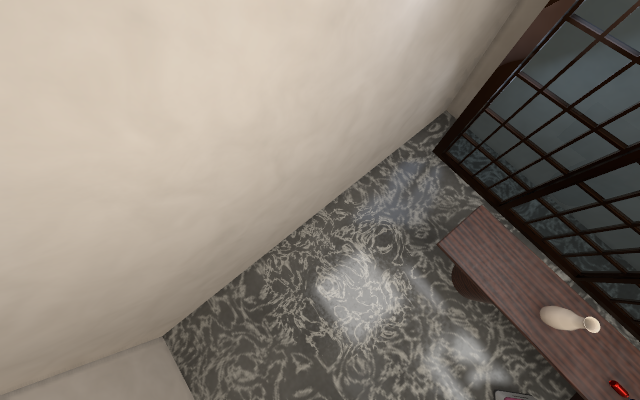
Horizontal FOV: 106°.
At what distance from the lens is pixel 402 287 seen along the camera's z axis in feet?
9.573

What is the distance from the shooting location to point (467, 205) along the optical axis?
3.141 m

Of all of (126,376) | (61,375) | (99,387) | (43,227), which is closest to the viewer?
(43,227)

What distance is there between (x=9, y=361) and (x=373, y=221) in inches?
121.48

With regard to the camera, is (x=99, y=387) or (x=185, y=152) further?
(x=99, y=387)

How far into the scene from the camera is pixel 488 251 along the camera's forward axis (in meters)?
2.232

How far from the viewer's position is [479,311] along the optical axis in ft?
9.144

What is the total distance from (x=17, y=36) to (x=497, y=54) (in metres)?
3.419

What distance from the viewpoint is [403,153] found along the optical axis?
3.411 meters

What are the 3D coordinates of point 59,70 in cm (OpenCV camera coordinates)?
(-61.5, -30.6, 57.2)

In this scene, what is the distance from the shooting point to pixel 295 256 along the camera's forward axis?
3.113m

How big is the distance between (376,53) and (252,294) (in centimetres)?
284.6

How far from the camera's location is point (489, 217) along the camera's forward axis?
2318mm

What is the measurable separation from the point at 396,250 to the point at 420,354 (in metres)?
1.155

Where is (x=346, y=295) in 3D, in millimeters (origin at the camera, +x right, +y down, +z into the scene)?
(321, 1158, 2937)

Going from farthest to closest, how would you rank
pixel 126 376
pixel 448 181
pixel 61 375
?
1. pixel 448 181
2. pixel 126 376
3. pixel 61 375

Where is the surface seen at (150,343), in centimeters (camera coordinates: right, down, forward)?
(-192.0, 162.5, 274.3)

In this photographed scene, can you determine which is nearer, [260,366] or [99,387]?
[99,387]

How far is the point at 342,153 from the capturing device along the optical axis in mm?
2180

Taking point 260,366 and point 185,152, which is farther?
point 260,366

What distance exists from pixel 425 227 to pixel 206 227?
101.78 inches

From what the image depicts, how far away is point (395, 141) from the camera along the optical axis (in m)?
3.056

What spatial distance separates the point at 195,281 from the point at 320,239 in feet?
4.894
